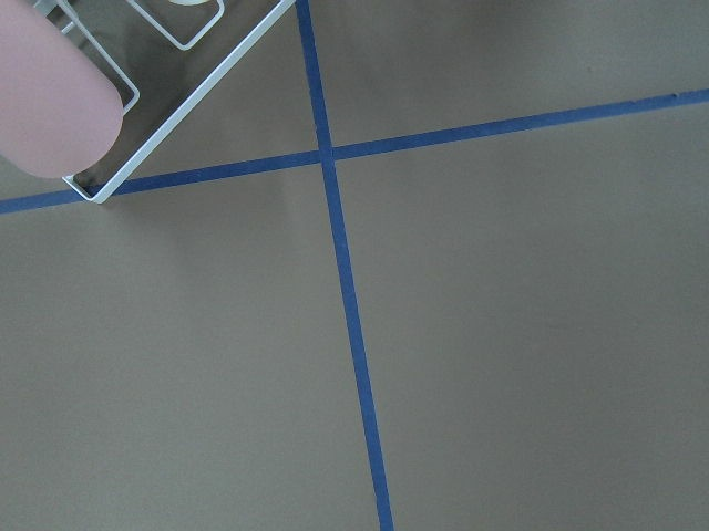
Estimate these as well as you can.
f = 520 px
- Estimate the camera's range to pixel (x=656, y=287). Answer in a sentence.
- It's 0.386 m away.
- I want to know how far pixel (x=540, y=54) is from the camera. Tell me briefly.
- 0.390 m.
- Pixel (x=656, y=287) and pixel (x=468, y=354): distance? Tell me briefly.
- Close to 0.150 m.
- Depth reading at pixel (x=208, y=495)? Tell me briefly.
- 0.381 m or so.
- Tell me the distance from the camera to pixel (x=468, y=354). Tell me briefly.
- 0.384 m from the camera.
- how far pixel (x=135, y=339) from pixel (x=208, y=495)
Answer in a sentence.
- The distance is about 0.128 m.
